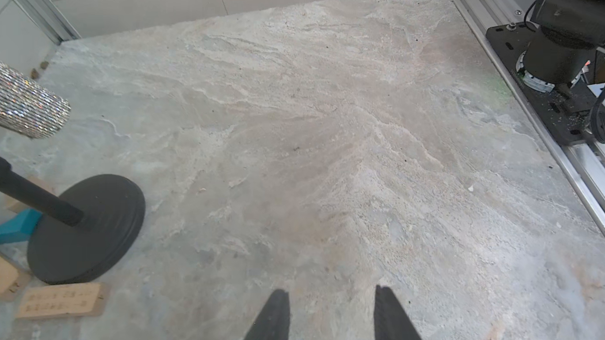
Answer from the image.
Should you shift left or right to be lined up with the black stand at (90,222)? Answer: Should be left.
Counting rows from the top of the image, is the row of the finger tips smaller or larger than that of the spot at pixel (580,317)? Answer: The row number is smaller for the finger tips.
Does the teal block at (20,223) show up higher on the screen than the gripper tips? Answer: Yes.
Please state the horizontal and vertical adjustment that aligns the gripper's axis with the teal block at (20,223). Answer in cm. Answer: To line the gripper up with the teal block at (20,223) in its own frame, it should move 33.0 centimetres to the left and 13.5 centimetres down.
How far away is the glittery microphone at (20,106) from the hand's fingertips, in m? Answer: roughly 0.276 metres
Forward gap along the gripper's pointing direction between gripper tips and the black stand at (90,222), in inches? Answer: It's 6.9 inches.
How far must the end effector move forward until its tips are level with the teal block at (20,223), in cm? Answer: Around 17.4 centimetres to go.
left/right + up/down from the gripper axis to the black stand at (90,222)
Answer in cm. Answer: Move 25.6 centimetres to the left and 13.5 centimetres down.
